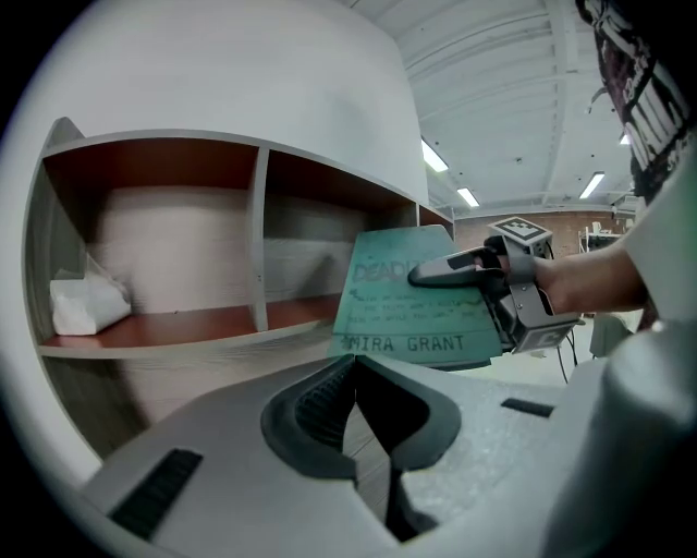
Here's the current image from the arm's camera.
[request] i need the depth for the book @ 419,315
[reply] Around 162 mm.
[request] Let me know the depth of the surface at 235,301.
[reply] Depth: 243 mm.
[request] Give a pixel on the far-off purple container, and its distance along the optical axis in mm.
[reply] This image doesn't seem to have a far-off purple container in it.
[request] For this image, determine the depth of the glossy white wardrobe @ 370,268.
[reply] I don't see any glossy white wardrobe in this image.
